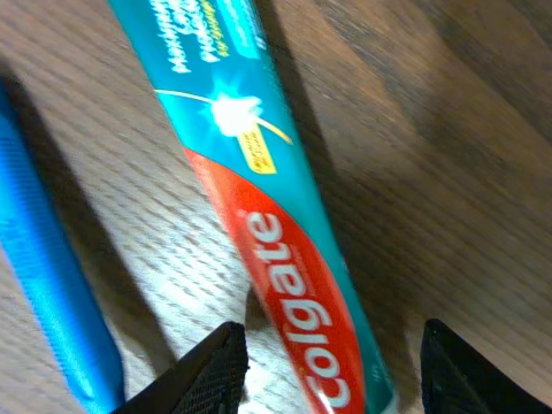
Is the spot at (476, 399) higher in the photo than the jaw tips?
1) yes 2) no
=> 2)
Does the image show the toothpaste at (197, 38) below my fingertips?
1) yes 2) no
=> 2)
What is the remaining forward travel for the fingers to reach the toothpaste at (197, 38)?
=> 1.6 cm
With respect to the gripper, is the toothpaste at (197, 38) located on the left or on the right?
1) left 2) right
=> 1)
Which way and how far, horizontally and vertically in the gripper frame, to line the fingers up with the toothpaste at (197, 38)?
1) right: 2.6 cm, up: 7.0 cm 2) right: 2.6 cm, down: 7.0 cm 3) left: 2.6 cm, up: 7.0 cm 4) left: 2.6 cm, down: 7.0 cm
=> 3)
